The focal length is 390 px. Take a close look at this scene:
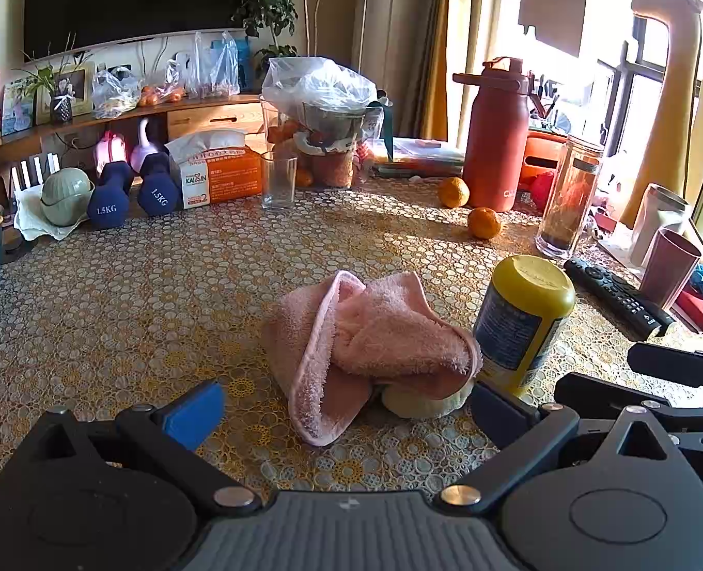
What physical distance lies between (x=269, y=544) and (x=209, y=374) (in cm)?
26.3

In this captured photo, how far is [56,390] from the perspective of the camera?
245 mm

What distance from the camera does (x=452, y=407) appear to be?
9.84 inches

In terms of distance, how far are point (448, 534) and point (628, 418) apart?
2.35 inches

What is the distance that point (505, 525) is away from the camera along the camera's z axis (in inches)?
1.98

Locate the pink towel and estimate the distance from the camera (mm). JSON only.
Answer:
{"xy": [362, 339], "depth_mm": 261}

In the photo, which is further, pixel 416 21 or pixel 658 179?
pixel 416 21

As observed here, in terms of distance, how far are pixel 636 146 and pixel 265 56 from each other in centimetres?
263.7

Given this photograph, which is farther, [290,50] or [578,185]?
[290,50]

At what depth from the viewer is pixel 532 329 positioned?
231mm

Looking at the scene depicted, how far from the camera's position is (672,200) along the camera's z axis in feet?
1.474

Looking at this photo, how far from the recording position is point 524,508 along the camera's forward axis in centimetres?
5.3

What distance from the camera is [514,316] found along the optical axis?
9.22 inches

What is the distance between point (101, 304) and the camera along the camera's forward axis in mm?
341

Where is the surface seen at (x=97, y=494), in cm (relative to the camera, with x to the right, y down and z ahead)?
(-4.6, 3.8, 5.1)

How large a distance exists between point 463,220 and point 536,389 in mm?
343

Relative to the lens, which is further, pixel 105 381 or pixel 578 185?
pixel 578 185

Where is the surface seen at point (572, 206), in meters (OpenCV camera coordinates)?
(0.303, -0.110, 0.462)
